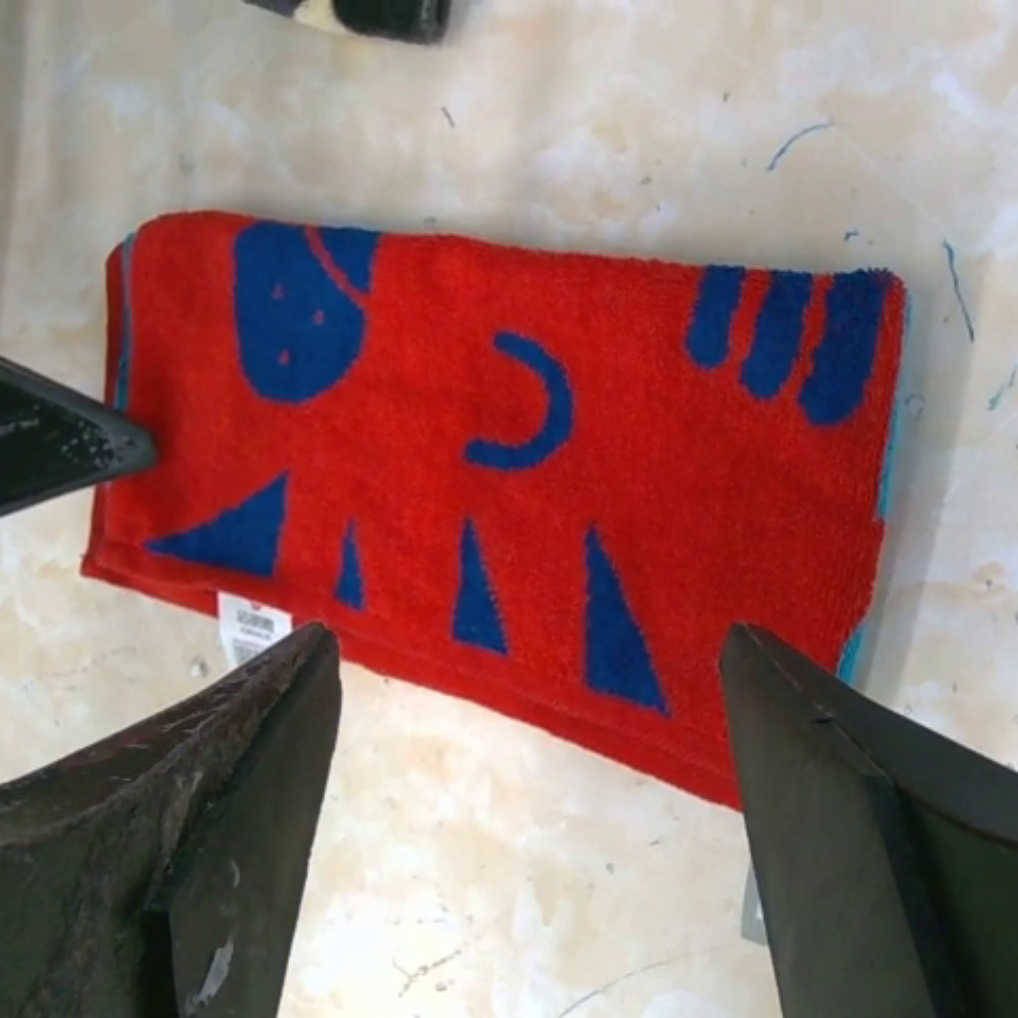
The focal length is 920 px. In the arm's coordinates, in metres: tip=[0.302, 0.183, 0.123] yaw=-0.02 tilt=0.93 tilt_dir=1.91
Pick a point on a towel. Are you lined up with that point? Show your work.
Towel: at (524, 454)
Where the gripper would land, going straight down: (694, 592)
Offset right in the picture ≈ -0.049 m
Offset up in the picture ≈ 0.035 m
Picture right, in the arm's axes = (cos(yaw), sin(yaw)) = (cos(-0.02), sin(-0.02)) = (1.000, -0.020)
Picture up, in the arm's axes = (-sin(yaw), cos(yaw)) = (0.020, 1.000)
Move = offset right × picture right + offset up × picture up = -0.049 × (1.000, -0.020) + 0.035 × (0.020, 1.000) = (-0.048, 0.036) m
Goal = tip + move = (0.302, 0.183) + (-0.048, 0.036) = (0.254, 0.219) m
Distance to move = √((-0.048)² + 0.036²) = 0.060 m
Lined up (within 0.02 m)? 0.060 ≥ 0.02, so no
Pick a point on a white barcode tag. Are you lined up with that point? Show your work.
White barcode tag: at (251, 624)
Where the gripper would land, going straight down: (694, 592)
Offset right in the picture ≈ -0.151 m
Offset up in the picture ≈ -0.019 m
Picture right, in the arm's axes = (cos(yaw), sin(yaw)) = (cos(-0.02), sin(-0.02)) = (1.000, -0.020)
Picture up, in the arm's axes = (-sin(yaw), cos(yaw)) = (0.020, 1.000)
Move = offset right × picture right + offset up × picture up = -0.151 × (1.000, -0.020) + (-0.019) × (0.020, 1.000) = (-0.151, -0.016) m
Goal = tip + move = (0.302, 0.183) + (-0.151, -0.016) = (0.151, 0.167) m
Distance to move = √((-0.151)² + (-0.016)²) = 0.152 m
Lined up (within 0.02 m)? 0.152 ≥ 0.02, so no
